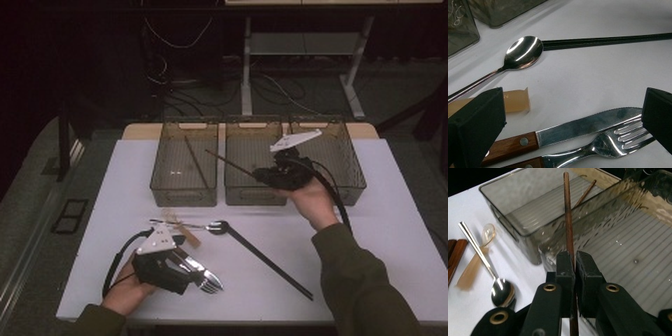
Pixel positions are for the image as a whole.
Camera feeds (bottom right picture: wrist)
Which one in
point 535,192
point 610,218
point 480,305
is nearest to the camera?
point 480,305

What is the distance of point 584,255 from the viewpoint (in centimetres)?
9.4

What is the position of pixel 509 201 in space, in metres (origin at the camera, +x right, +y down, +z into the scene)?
(-0.105, -0.103, 0.312)

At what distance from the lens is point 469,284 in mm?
232

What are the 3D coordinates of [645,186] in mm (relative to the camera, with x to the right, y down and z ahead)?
(150, -115, 268)

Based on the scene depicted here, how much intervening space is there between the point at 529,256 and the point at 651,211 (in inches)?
10.10

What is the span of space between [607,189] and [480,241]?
0.805 feet

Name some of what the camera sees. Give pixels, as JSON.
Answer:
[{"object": "stick", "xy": [568, 220]}]

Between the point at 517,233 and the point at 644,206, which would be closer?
the point at 517,233

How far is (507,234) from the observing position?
0.972 feet

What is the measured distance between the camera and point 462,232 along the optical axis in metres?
0.28

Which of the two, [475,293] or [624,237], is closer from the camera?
[475,293]

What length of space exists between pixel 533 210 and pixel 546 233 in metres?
0.14

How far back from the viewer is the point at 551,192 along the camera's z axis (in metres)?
0.36

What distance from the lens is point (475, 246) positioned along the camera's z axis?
26.6 centimetres

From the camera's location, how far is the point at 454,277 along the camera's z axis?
24.8cm

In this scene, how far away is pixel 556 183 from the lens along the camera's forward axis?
363 mm

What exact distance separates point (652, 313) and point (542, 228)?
182mm
